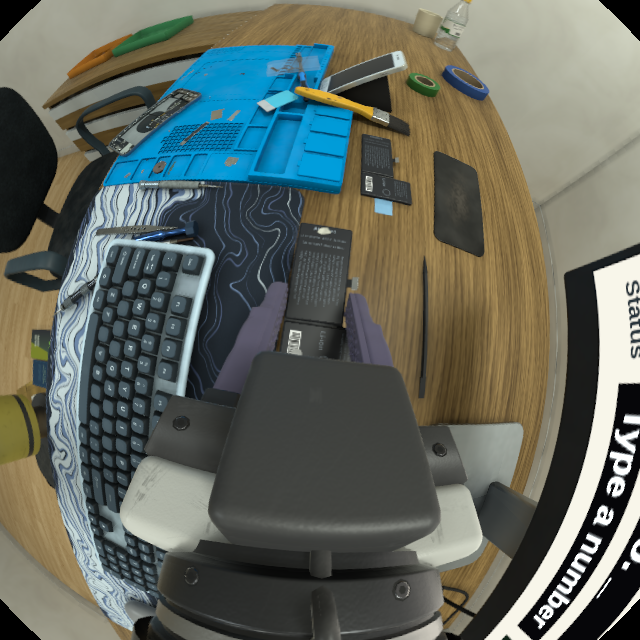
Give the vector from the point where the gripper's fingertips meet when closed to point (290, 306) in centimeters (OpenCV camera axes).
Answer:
(-1.8, 0.5, 0.0)

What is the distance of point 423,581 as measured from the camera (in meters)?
0.02

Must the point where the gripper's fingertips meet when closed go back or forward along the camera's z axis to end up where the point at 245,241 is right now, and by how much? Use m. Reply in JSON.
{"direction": "forward", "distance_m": 0.064}

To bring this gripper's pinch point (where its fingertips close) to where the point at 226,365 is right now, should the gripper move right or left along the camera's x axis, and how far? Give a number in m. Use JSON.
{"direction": "left", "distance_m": 0.032}

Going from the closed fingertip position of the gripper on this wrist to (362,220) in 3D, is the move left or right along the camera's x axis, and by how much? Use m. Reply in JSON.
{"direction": "right", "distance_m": 0.046}

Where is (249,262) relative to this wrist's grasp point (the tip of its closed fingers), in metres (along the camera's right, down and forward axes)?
(-0.064, -0.040, 0.061)

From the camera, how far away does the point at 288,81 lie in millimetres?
277

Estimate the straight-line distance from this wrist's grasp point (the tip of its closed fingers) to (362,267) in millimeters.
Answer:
93

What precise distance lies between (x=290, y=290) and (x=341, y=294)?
3.5 centimetres

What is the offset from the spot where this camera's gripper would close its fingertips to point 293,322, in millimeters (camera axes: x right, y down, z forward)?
(-15, 15, -1)

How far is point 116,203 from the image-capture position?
22.6cm

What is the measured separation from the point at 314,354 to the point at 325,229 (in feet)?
0.30

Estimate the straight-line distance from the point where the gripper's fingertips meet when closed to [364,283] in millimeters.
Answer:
86

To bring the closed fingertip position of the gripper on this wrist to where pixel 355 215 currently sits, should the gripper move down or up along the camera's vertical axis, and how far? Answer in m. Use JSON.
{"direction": "up", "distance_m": 0.095}

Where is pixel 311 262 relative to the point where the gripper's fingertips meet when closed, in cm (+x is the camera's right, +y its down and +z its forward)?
(-0.4, -2.6, 0.6)

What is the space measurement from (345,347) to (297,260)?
0.07m

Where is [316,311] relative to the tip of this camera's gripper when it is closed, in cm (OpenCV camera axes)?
(0.0, 0.8, 0.1)

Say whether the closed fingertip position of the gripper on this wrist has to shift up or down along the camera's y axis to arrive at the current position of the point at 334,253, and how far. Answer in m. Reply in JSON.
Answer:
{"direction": "up", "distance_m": 0.033}

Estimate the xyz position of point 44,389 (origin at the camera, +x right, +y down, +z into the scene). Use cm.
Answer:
(-155.2, 39.1, 79.1)

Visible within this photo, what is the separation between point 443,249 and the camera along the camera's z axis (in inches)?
10.00
